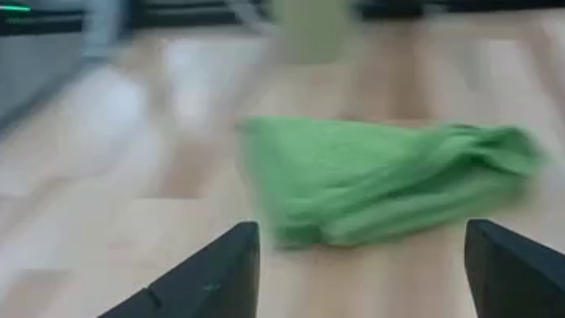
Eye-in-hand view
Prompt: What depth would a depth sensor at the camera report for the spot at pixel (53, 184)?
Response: 41.2 centimetres

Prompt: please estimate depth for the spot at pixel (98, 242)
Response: 34.3 centimetres

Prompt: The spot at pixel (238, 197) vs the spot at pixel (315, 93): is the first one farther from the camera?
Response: no

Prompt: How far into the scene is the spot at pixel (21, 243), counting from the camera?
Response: 35.2 centimetres

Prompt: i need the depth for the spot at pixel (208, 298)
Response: 7.2 centimetres

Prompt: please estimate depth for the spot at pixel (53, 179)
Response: 42.0 centimetres

